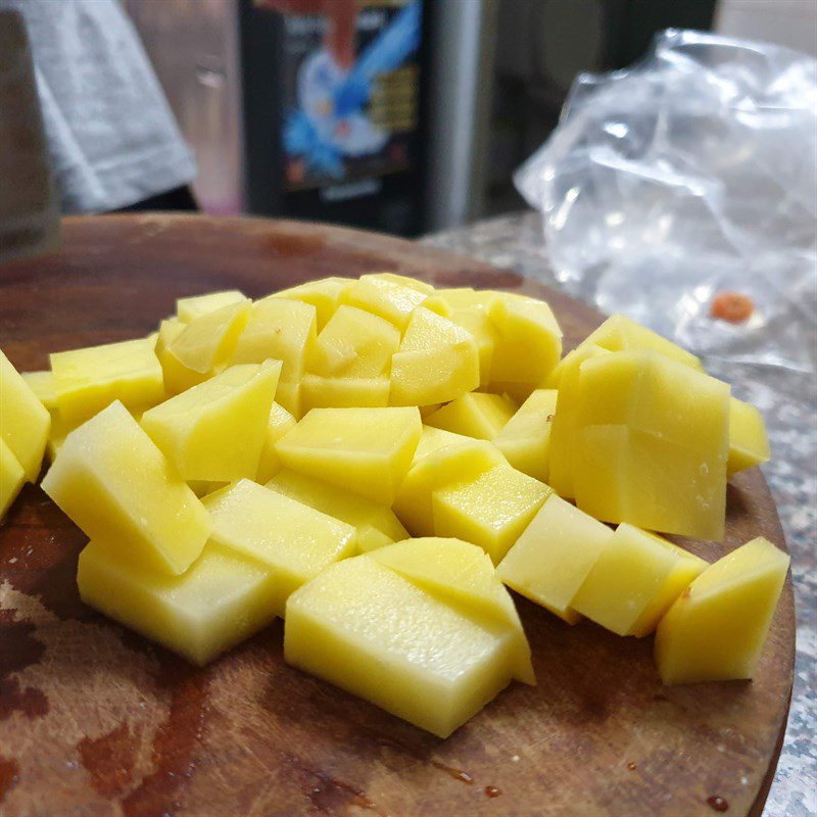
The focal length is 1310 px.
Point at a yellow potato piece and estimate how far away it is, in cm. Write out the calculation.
Location: (396, 645)
Opposite edges: (288, 603), (505, 686)
Span in the image = sqrt((505 - 288)^2 + (686 - 603)^2) = 232 px
True span: about 3.2 cm
Distance = focal length * true span / span in the image = 1310 * 3.2 / 232 = 18.1 cm
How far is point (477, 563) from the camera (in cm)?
18.7
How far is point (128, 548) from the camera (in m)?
0.188
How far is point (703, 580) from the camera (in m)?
0.185
